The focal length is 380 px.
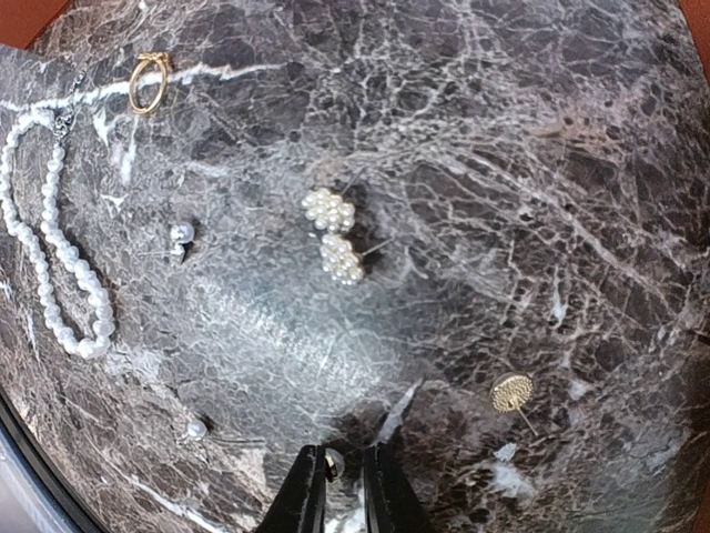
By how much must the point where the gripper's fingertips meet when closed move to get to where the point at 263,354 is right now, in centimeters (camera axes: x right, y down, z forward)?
(-2.4, -2.7, 1.3)

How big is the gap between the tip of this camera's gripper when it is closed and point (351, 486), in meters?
0.015

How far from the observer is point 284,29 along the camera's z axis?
0.099m

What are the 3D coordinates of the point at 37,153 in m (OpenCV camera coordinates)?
(-0.164, -0.060, 0.150)

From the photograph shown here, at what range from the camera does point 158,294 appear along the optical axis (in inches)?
4.71

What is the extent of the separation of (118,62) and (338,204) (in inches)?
4.93

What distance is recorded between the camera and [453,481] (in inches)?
3.54

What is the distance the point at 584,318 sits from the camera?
0.078 meters

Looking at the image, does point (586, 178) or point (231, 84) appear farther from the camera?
point (231, 84)

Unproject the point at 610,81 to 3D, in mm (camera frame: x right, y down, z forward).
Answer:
(66, -46, 71)

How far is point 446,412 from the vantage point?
90 millimetres

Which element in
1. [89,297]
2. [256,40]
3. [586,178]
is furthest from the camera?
[89,297]

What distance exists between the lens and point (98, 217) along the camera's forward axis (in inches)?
5.13

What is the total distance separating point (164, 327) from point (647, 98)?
16.0 cm

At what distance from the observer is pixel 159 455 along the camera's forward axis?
0.127 meters

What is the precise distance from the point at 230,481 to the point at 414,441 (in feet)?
0.227

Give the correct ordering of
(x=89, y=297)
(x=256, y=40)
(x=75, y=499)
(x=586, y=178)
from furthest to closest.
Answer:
(x=75, y=499)
(x=89, y=297)
(x=256, y=40)
(x=586, y=178)

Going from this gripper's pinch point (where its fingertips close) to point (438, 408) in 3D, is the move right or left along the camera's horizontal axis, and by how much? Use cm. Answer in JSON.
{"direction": "right", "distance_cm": 2.4}

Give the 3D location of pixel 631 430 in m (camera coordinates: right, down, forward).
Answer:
(0.075, 0.042, 0.073)

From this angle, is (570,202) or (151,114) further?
(151,114)

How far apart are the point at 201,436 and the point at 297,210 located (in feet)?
0.264

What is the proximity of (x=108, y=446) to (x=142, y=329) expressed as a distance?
0.240 feet

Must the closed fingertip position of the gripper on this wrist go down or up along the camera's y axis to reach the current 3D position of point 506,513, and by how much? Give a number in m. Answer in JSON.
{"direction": "down", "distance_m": 0.017}

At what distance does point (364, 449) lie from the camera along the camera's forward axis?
9.8cm

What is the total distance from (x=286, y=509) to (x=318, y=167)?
0.267 feet

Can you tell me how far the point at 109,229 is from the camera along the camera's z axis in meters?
0.128

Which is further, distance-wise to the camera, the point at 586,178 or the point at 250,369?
the point at 250,369
